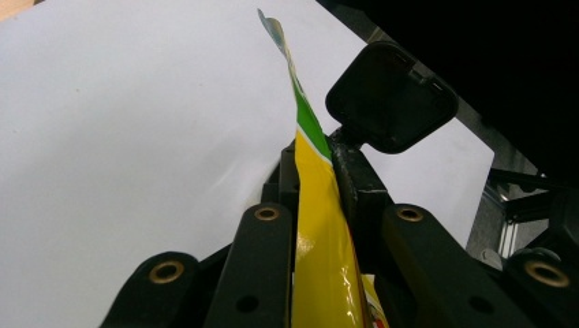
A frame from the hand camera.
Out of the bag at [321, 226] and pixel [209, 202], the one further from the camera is pixel [209, 202].
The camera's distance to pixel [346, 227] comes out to 8.3 cm.
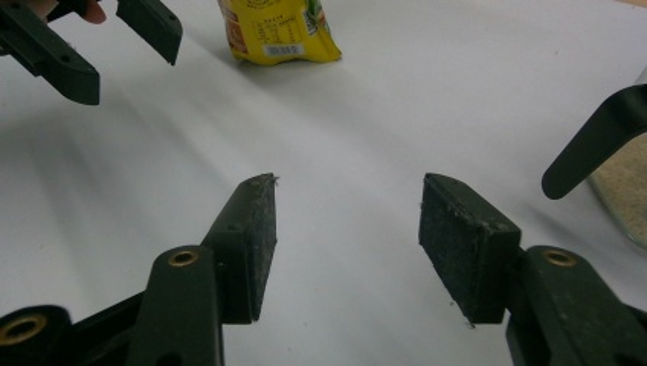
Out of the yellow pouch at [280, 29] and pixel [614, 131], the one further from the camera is the yellow pouch at [280, 29].
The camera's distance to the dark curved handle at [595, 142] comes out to 13.2 cm.
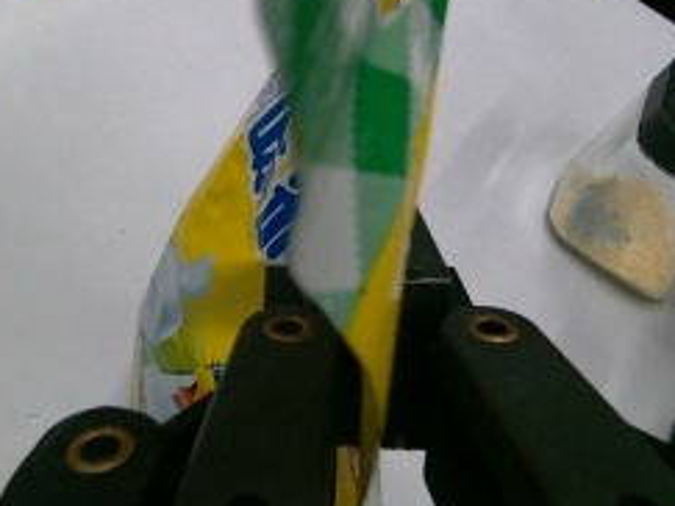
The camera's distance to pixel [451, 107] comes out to 34.0 cm.
